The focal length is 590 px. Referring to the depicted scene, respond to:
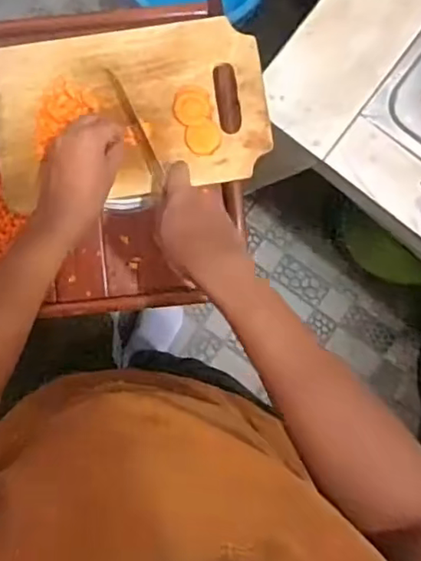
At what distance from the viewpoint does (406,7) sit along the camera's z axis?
76.9cm

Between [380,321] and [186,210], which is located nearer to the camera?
[186,210]

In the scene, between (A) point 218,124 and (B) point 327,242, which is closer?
(A) point 218,124

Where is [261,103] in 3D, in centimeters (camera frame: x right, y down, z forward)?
(5.6, -19.4, 63.7)

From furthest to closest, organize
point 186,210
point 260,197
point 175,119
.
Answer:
point 260,197
point 175,119
point 186,210

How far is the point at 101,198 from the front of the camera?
21.70 inches

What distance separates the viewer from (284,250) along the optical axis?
4.867ft

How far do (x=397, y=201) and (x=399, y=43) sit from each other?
0.21 metres

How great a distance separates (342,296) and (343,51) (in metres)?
0.83

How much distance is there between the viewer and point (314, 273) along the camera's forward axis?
1.50m

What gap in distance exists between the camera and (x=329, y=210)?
1.49 m

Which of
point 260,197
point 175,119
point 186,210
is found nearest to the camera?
point 186,210

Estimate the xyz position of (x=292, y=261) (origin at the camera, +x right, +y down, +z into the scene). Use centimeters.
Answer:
(19.9, -5.1, 148.9)

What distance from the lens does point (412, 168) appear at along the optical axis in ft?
2.58

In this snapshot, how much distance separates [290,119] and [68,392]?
46.2 cm

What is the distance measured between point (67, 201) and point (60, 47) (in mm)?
192

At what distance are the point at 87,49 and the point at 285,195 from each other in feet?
3.02

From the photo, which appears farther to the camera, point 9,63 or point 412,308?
point 412,308

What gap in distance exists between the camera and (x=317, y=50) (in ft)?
2.49

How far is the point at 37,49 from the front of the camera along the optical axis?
59.0 cm

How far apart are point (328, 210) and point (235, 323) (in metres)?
1.06

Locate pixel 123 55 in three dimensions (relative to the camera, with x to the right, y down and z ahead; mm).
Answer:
(-94, -243, 606)

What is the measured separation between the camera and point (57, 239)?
519 millimetres
